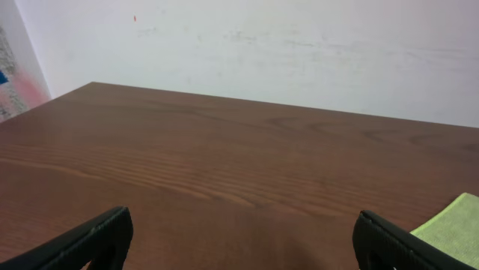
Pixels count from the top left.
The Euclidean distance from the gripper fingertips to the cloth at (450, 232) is 13 in.
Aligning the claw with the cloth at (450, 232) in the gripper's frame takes 10 in right and 7 in down.
